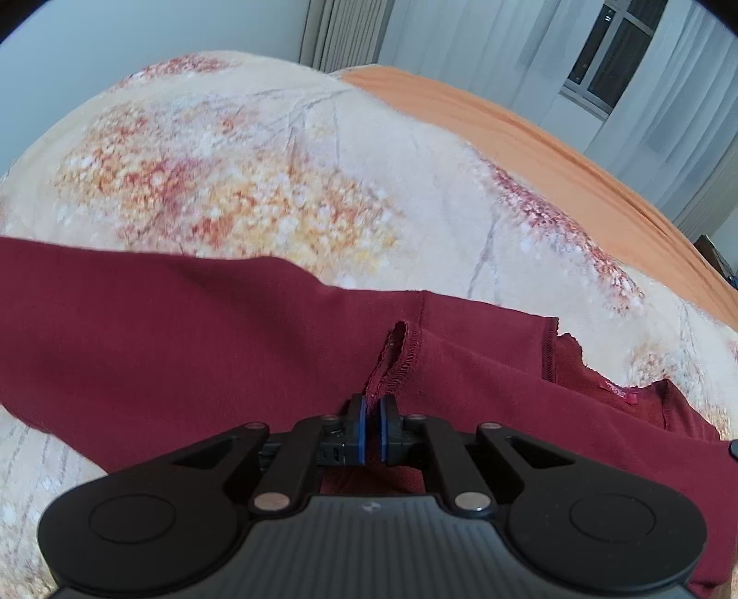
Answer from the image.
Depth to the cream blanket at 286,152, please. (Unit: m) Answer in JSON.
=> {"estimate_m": 0.237}
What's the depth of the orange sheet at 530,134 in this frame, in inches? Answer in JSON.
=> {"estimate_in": 32.6}
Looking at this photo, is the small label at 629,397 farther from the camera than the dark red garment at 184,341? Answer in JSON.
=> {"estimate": true}
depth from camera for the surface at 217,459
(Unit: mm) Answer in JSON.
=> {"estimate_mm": 76}
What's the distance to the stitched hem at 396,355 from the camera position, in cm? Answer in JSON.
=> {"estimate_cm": 16.9}
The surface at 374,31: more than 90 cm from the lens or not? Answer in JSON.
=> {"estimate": true}
